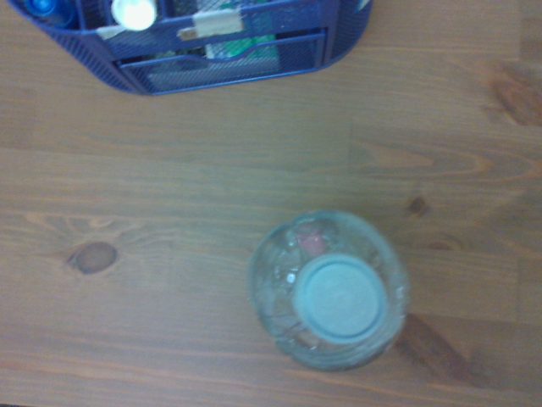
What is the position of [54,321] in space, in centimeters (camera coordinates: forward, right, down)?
(36.4, -15.3, 8.6)

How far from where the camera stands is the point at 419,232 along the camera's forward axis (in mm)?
361

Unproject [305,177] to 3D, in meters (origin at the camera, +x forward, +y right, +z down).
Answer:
(0.366, 0.024, -0.015)

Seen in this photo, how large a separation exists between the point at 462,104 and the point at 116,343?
296 millimetres

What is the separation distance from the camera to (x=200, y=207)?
1.204ft

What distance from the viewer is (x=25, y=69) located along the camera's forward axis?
0.377 m

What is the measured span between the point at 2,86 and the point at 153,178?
0.426ft

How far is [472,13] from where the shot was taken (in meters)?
0.372

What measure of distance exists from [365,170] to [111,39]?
0.616ft

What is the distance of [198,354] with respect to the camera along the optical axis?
1.180ft

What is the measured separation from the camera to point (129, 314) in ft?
1.191

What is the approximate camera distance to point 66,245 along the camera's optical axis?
0.368 m

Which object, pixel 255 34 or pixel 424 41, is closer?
pixel 255 34

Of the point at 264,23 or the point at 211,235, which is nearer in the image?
the point at 264,23

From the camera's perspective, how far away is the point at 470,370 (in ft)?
1.160

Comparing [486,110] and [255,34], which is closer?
[255,34]

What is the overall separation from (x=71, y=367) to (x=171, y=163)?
0.158 metres

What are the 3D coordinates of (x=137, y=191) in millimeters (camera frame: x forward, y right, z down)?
(369, -96, -5)

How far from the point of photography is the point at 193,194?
1.207ft

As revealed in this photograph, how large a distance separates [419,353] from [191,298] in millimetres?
162

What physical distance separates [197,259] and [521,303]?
0.741 ft
